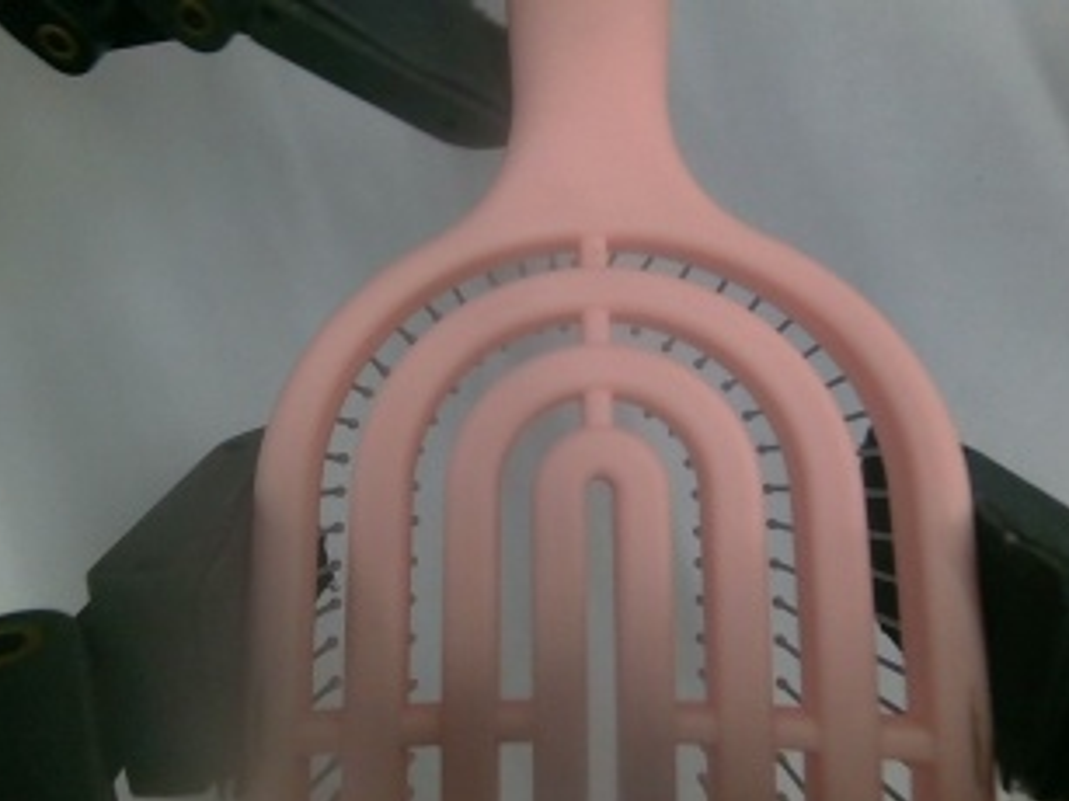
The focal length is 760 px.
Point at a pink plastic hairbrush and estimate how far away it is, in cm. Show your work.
Position in the image: (604, 343)
Endpoints: (273, 417), (948, 417)
Size in the image = 948 - 273 = 675 px
True size ≈ 6.6 cm
Depth = focal length · true size / size in the image = 760 · 6.6 / 675 = 7.4 cm
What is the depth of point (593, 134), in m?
0.079
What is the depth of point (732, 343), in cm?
7.2
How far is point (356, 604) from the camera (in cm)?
6.7
